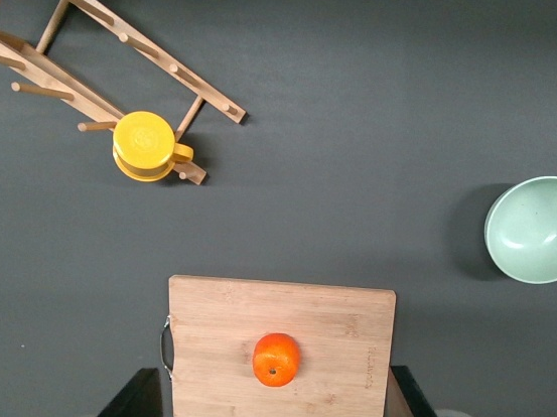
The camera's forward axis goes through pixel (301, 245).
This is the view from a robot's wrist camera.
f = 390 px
[request] Give me the signed offset of the yellow cup from the camera along each of the axes x right, y down, z forward, in inches.
[reply] -6.9, -4.3, 17.6
